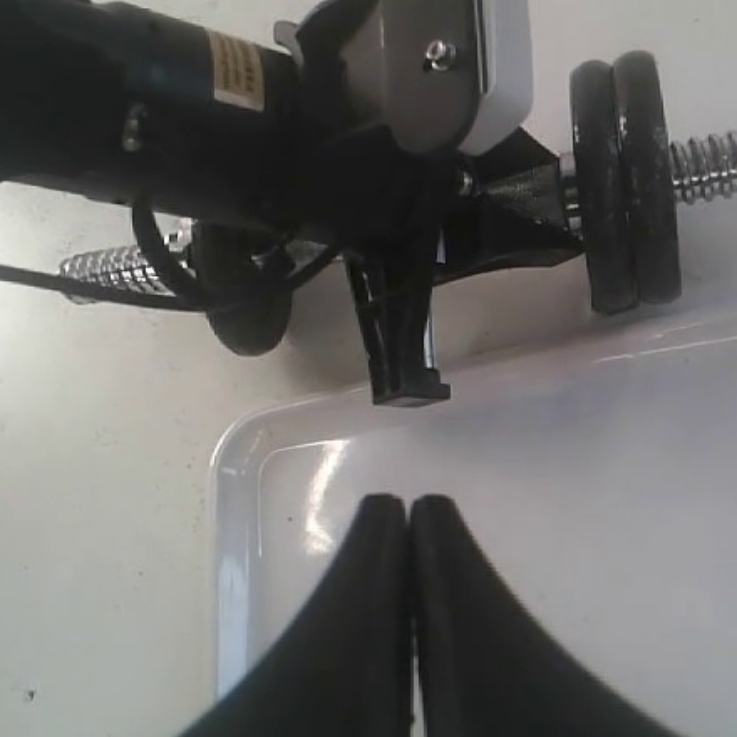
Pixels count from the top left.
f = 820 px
Compared with panning left, does panning the camera right carry more or less chance of the plate at 652,176 blocking the middle of the view? More
If this image were projected onto a see-through screen, is the inner disc on the right or left for viewers behind the screen? Left
To push the inner disc aside, should the gripper travel along the left or right part of the frame? Right
To centre the plate at 652,176 in a zoomed-in view, which direction should the view window pan, right or left? Right
